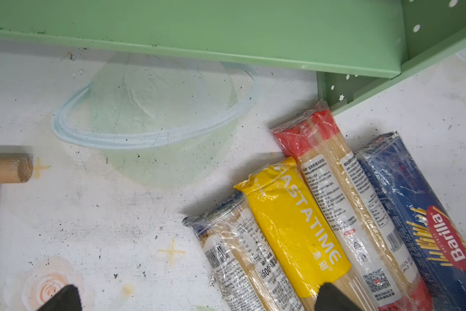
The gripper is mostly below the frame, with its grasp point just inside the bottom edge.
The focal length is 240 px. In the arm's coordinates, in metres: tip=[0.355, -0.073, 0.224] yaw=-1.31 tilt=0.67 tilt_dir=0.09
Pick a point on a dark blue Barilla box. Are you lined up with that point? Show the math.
Dark blue Barilla box: at (431, 238)
Spot straight below the gripper: (175, 241)
Gap right in the image ~ 0.320 m
Gap up in the image ~ -0.002 m
Image right, in the arm's axes = (cos(yaw), sin(yaw)) = (cos(-1.31), sin(-1.31)) = (0.258, -0.966)
Image up, in the arm's axes = (-sin(yaw), cos(yaw)) = (0.966, 0.258)
Move = gap right * image right + gap up * image up = 0.320 * (0.258, -0.966) + (-0.002) * (0.966, 0.258) = (0.081, -0.310) m
New position = tip + move = (0.355, -0.073) + (0.081, -0.310) = (0.436, -0.383) m
Length of the move = sqrt(0.081**2 + (-0.310)**2) = 0.320 m
Lined up (within 0.02 m)? 0.320 >= 0.02, so no
